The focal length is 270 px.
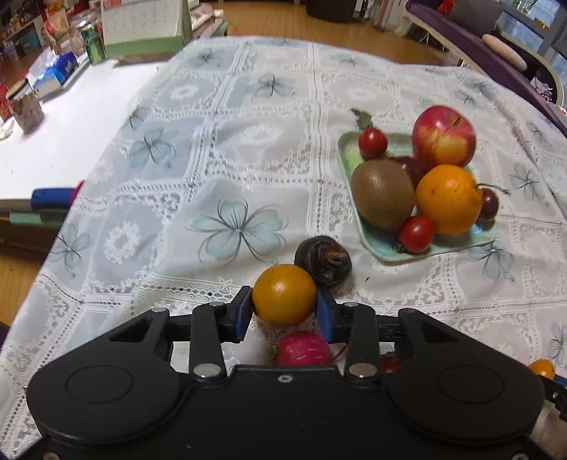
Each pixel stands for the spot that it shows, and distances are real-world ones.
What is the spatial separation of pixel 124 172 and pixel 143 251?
114mm

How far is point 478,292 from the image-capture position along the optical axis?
7.98 inches

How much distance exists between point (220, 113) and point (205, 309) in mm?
278

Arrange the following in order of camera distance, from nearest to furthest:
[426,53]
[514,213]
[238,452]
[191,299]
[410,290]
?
[238,452] < [191,299] < [410,290] < [514,213] < [426,53]

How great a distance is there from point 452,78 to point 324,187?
2.063 feet

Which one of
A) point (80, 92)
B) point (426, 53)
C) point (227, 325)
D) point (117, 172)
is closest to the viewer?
point (227, 325)

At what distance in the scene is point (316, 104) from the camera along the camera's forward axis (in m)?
0.295

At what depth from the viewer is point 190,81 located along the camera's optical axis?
357 mm

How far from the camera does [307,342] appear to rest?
0.150 meters

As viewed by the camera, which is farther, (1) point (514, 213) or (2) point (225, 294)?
(1) point (514, 213)

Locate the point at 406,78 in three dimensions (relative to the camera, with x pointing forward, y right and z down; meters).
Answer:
(0.401, 0.226, -0.287)

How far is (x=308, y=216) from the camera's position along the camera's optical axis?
225 millimetres

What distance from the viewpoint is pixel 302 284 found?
0.452 feet

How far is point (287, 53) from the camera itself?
16.09 inches

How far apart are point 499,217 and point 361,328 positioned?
29.7 cm

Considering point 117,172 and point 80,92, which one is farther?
point 80,92

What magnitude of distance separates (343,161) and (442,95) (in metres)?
0.330

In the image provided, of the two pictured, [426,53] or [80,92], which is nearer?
[80,92]

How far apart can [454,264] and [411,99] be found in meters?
0.282

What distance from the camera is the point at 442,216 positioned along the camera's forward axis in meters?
0.204

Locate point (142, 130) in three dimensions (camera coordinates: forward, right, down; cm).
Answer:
(29.8, -19.3, -13.5)

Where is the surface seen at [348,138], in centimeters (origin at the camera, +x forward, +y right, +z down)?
(27.0, 6.7, -10.1)

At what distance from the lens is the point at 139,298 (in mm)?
165
